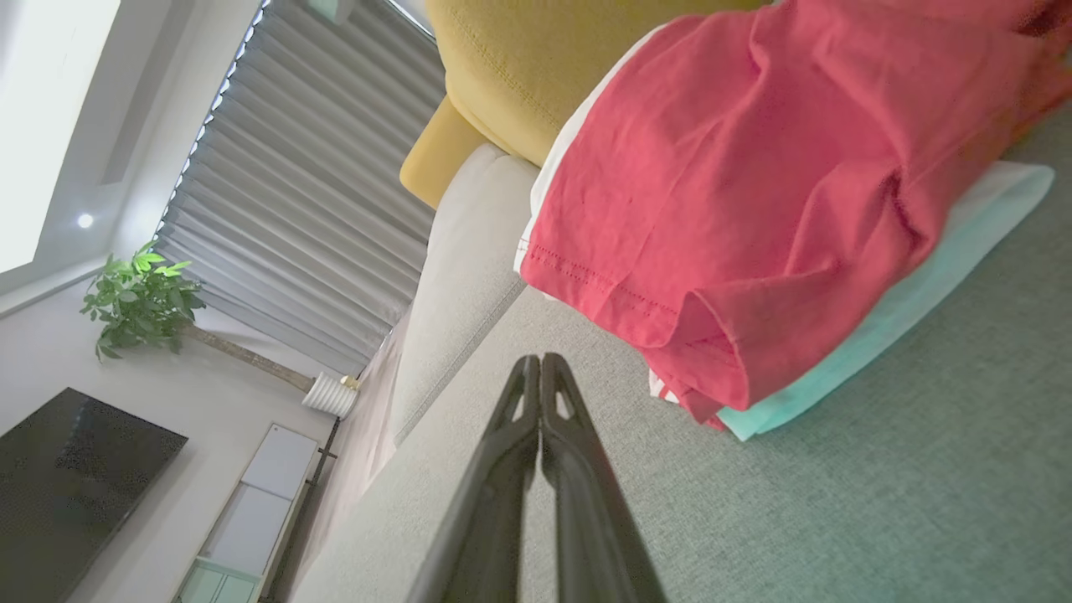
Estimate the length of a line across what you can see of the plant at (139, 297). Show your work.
Real size ≈ 64.6 cm
Edge pixels: (126, 260), (157, 346)
Size in pixels = sqrt((157 - 126)^2 + (346 - 260)^2) = 91 px
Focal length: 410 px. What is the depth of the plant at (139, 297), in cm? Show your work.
Distance from the camera = focal length * real size / size in pixels = 410 * 64.6 / 91 = 291.1 cm
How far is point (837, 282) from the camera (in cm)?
12.4
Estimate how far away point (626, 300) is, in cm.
16.6
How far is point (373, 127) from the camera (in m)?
3.352
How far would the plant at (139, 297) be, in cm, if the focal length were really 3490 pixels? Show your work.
Distance from the camera = focal length * real size / size in pixels = 3490 * 64.6 / 91 = 2477.5 cm
